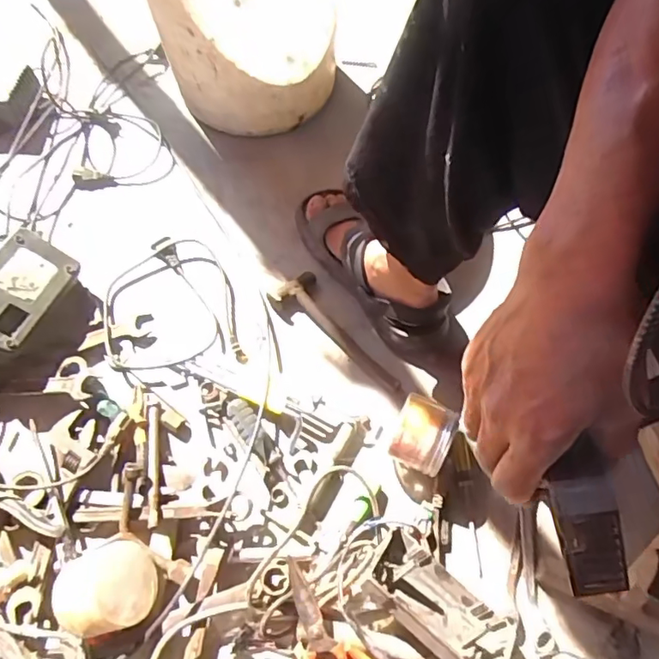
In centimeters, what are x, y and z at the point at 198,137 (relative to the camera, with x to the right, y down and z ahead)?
(-20.7, -30.3, 88.0)

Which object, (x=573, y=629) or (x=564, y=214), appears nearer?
(x=564, y=214)

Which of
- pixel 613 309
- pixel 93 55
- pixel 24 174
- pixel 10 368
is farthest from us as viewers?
pixel 93 55

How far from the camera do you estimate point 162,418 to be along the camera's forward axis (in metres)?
0.704

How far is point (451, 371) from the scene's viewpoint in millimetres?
744

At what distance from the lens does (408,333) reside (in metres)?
0.723

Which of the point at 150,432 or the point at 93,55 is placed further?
the point at 93,55

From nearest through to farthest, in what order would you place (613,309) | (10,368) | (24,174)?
(613,309), (10,368), (24,174)

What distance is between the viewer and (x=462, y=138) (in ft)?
1.436

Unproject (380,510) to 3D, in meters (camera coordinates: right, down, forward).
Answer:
(0.062, 0.222, 0.681)

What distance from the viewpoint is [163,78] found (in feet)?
3.103

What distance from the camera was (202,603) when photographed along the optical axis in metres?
0.604

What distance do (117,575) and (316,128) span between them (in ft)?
2.321

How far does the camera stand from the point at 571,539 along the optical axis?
0.297 metres

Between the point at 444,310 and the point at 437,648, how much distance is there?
38.4 cm

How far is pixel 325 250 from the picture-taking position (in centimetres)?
77.1

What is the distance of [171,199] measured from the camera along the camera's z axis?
2.814 ft

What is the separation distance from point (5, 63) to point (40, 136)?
18.5cm

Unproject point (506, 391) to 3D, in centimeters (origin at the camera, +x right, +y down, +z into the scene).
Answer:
(9.7, 3.4, 30.5)

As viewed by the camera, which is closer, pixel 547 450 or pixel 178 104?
pixel 547 450

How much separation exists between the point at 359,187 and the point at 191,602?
49.3 centimetres

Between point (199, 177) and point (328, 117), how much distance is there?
0.768 ft

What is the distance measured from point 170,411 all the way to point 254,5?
0.525 metres
